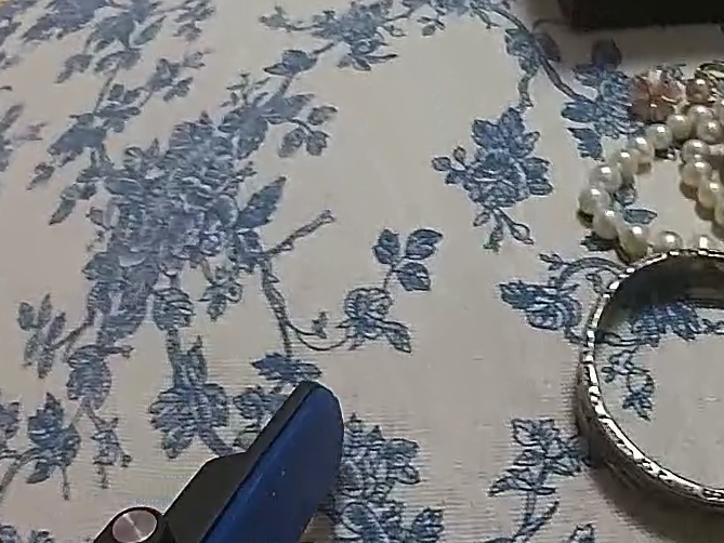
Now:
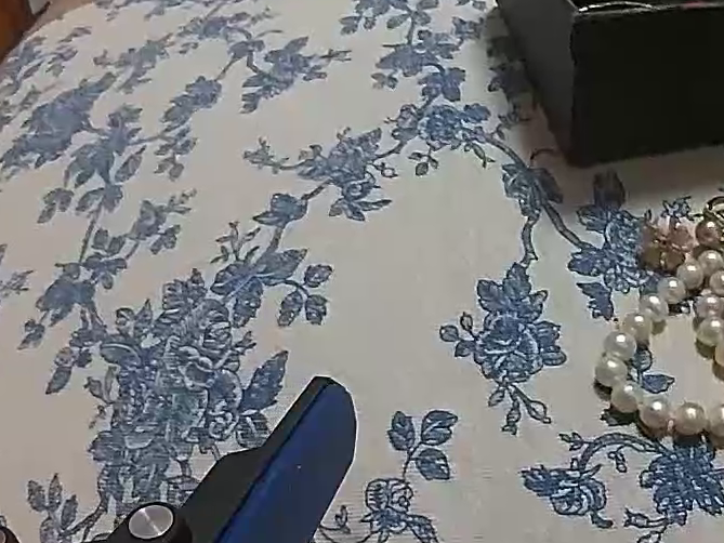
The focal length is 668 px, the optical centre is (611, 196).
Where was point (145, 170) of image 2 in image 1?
[164, 35]
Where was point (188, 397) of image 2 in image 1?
[185, 219]
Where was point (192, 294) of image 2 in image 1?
[199, 133]
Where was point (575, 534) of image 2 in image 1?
[546, 348]
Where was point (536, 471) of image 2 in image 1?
[513, 285]
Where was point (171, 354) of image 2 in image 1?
[174, 183]
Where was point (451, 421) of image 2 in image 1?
[436, 238]
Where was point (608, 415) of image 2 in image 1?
[589, 241]
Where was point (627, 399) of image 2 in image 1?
[607, 225]
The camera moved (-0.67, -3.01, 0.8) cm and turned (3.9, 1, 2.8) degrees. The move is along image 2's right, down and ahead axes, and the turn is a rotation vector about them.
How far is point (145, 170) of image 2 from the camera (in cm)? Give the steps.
In image 1: (164, 35)
Lens distortion: too large to triangulate
Estimated depth ≈ 20.4 cm
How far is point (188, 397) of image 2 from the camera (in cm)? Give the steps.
In image 1: (185, 219)
Lens distortion: too large to triangulate
Estimated depth ≈ 14.2 cm
